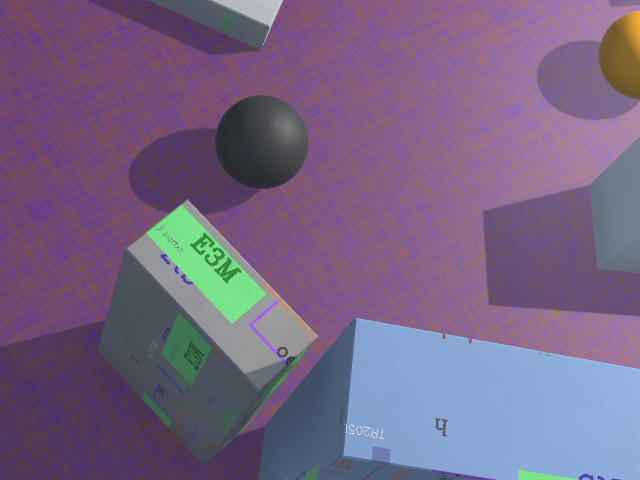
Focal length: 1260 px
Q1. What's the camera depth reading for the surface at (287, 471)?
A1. Roughly 63.2 centimeters.

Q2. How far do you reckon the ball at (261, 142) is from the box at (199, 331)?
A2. That's roughly 19.1 centimeters.

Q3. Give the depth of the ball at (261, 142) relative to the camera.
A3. Around 73.3 centimeters.

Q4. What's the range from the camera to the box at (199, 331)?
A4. Maybe 57.1 centimeters.

